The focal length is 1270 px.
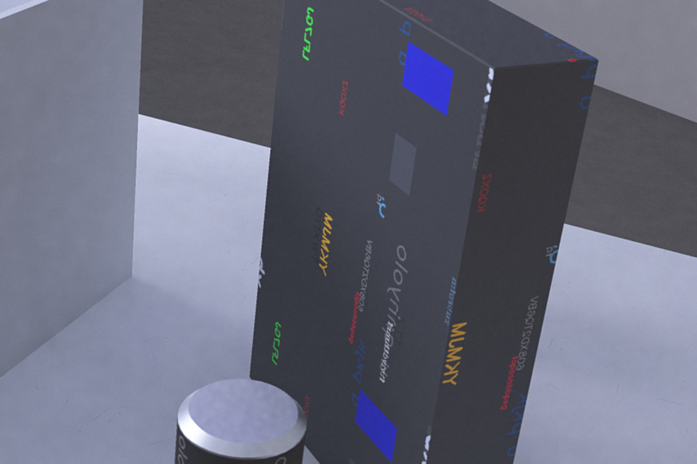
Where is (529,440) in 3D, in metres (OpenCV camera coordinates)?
(0.108, 0.124, 0.755)

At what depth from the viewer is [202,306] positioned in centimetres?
85.0

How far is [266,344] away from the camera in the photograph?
2.467 ft

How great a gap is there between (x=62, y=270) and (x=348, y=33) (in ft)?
0.890

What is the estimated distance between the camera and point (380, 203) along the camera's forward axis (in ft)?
2.014

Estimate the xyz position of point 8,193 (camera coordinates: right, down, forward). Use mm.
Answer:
(-189, -21, 706)

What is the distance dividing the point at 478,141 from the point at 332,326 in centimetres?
17.6

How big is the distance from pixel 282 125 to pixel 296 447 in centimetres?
23.3

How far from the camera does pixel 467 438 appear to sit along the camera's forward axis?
61.7 centimetres

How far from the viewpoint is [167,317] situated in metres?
0.832

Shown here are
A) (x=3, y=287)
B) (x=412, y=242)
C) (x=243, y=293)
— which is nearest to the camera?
(x=412, y=242)

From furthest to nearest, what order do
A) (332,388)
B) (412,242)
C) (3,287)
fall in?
(3,287) > (332,388) > (412,242)

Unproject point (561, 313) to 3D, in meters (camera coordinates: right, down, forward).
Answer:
(0.150, 0.058, 0.896)

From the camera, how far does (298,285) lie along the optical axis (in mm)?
704

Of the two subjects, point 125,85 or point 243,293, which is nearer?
point 125,85

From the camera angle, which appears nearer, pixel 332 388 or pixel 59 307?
pixel 332 388

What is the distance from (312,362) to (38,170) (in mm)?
193

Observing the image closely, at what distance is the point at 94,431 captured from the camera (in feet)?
2.348

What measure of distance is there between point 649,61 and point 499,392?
2994mm

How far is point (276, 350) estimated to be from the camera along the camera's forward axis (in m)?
0.741

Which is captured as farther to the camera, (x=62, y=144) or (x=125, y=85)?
(x=125, y=85)

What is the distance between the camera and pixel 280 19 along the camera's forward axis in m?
3.807

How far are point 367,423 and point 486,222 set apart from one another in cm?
15.2
